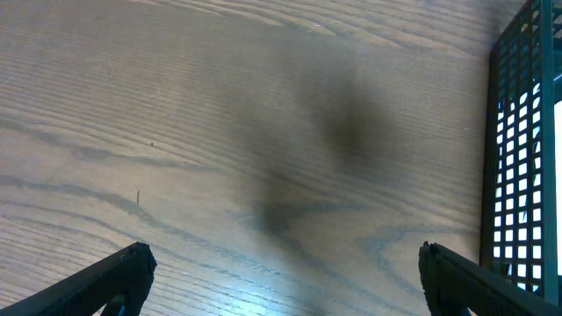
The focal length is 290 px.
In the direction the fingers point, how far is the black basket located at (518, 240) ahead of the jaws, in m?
Around 0.081 m.
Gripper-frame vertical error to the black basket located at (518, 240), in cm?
Down 6.6 cm.
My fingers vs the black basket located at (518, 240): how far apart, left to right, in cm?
Right 16.4 cm.
